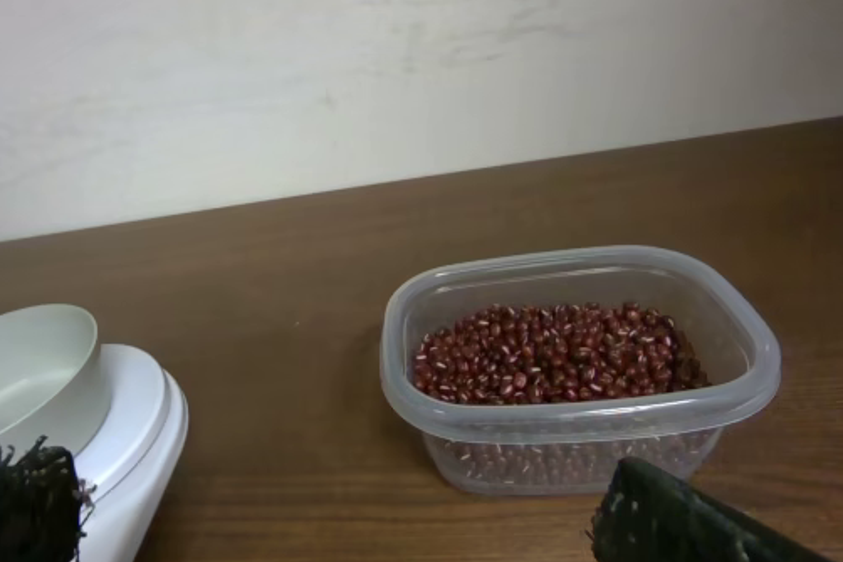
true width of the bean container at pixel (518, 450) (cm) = 15.6
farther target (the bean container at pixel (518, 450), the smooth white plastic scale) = smooth white plastic scale
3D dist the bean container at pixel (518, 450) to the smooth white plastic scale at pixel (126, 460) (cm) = 19.2
